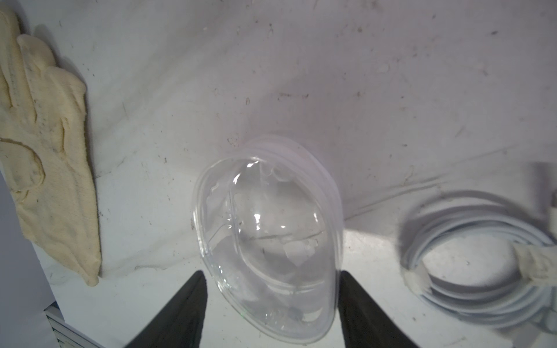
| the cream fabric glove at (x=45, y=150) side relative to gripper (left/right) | left |
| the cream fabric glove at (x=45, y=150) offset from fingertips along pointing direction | 0.111 m |
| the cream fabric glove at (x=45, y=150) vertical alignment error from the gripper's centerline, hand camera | up by 0.022 m |
